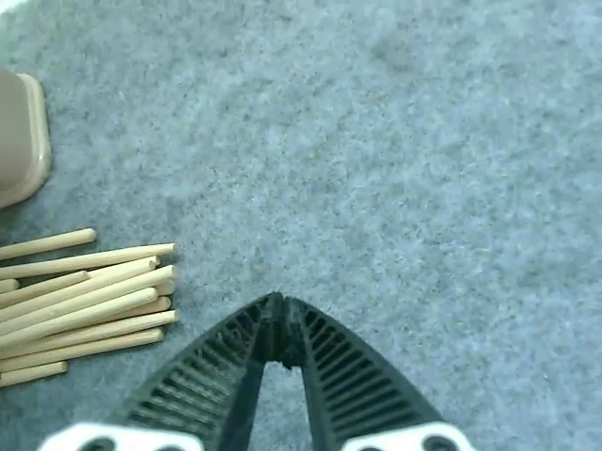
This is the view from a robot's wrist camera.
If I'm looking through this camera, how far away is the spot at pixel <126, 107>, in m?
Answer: About 0.200 metres
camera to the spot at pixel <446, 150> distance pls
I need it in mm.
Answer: About 158 millimetres
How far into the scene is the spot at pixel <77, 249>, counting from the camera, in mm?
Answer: About 183 millimetres
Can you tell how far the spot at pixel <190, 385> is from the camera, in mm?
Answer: About 90 millimetres
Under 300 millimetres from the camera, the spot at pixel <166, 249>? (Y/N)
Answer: Y
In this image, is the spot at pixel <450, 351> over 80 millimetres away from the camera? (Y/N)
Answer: Y
